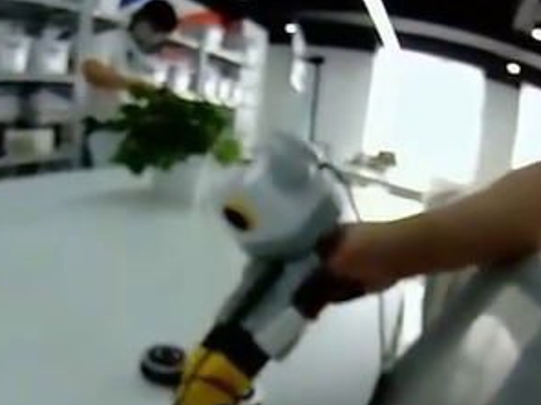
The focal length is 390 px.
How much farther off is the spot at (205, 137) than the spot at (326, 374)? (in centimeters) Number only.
57.6
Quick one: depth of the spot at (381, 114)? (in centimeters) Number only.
523.8
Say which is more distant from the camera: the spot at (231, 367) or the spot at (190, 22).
spot at (190, 22)
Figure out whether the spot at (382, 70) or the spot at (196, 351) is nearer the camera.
spot at (196, 351)
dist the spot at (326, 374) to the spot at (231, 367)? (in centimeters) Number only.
16.3
